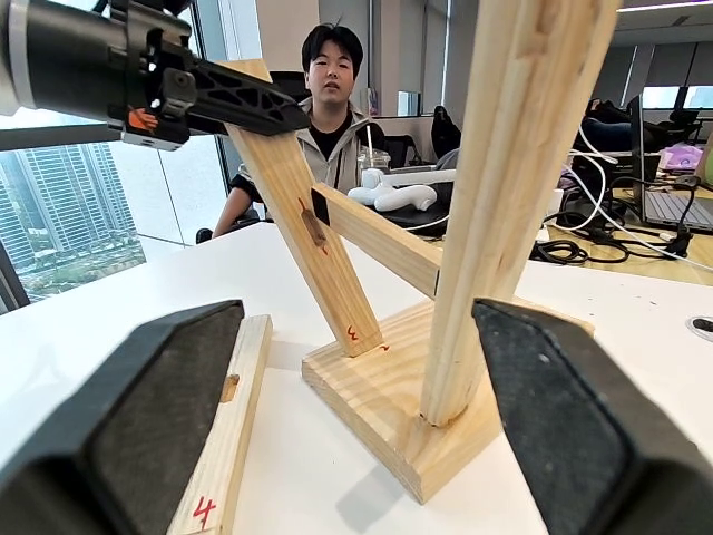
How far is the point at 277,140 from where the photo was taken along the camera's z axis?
21.3 cm

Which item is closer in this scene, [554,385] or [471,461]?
[554,385]

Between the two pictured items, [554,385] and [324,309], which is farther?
[324,309]

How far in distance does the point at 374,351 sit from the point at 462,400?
3.57 inches

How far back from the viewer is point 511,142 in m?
0.11

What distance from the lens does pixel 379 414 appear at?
0.22m

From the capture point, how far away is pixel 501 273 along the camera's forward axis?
13.8 centimetres

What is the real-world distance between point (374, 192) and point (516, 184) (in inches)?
25.64

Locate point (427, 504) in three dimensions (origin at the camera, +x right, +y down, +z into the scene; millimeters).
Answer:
(41, 124, 194)

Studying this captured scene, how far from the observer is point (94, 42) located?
156 mm

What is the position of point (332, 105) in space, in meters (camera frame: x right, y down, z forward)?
(-0.080, -0.614, 1.142)

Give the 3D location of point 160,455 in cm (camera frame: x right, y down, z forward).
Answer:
(-3.6, 3.1, 6.3)

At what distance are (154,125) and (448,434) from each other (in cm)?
23.9

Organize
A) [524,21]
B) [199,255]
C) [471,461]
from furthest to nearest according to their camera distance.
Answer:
1. [199,255]
2. [471,461]
3. [524,21]

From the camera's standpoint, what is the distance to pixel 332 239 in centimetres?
24.3

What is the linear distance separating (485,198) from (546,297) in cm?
33.6

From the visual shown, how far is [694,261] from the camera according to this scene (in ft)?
1.61

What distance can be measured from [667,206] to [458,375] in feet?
2.74

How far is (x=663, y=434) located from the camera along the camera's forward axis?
4.8cm

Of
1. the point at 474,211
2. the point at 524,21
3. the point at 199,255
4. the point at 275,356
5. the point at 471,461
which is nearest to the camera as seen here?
the point at 524,21

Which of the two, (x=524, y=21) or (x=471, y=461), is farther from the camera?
(x=471, y=461)

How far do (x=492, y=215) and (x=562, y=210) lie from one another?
0.64m

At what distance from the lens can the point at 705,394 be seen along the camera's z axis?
0.26 meters
